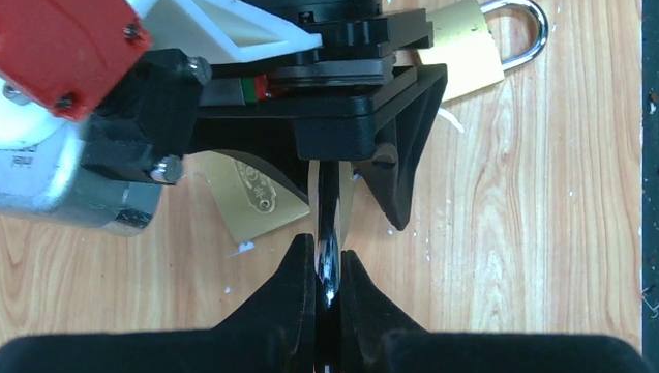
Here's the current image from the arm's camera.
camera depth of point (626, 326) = 241 mm
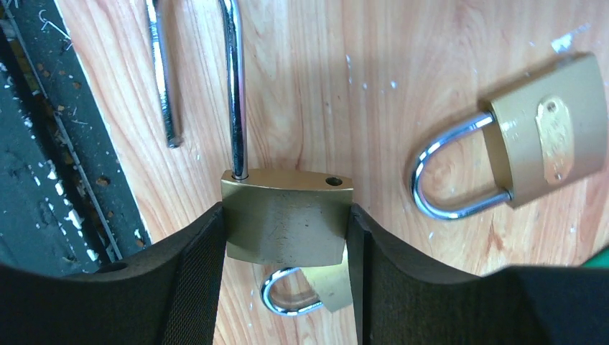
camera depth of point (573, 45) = 151 mm
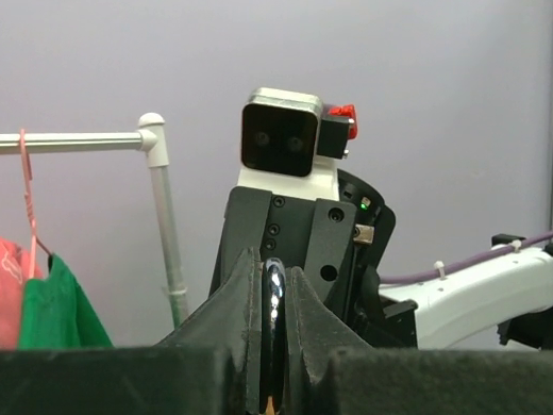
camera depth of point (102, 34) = 713 mm
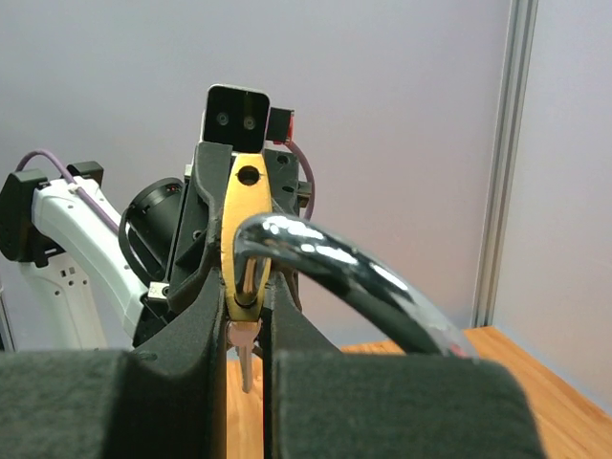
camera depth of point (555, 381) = 781 mm
